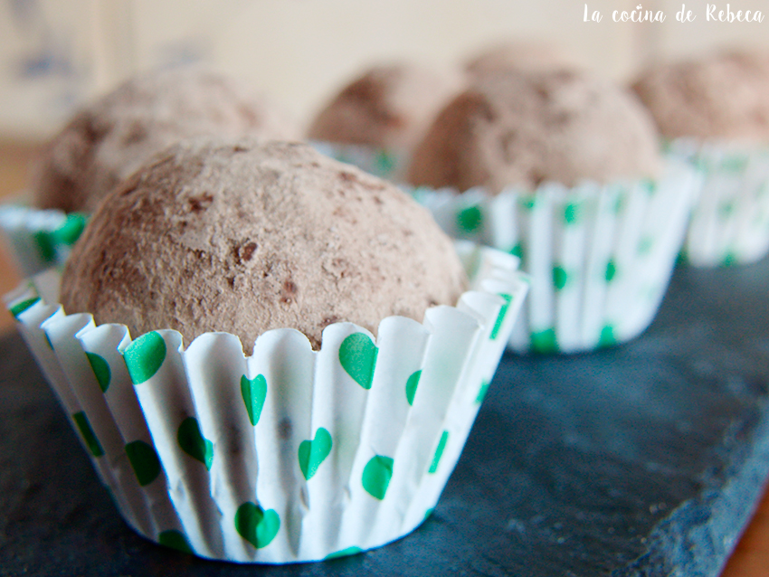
Q: what depth is the spot at (701,313) at
(in cm) Roughly is fine. Number only.
A: 17
Q: Depth order question: does the white paper cupcake liner seen at (580,251) come after the cocoa-dusted truffle seen at (256,245) going away from the camera? True or false?
A: True
Q: Next, the distance between the white paper cupcake liner seen at (580,251) and the cocoa-dusted truffle seen at (256,245). (in cm) Roughly is fine. Number only.
A: 6
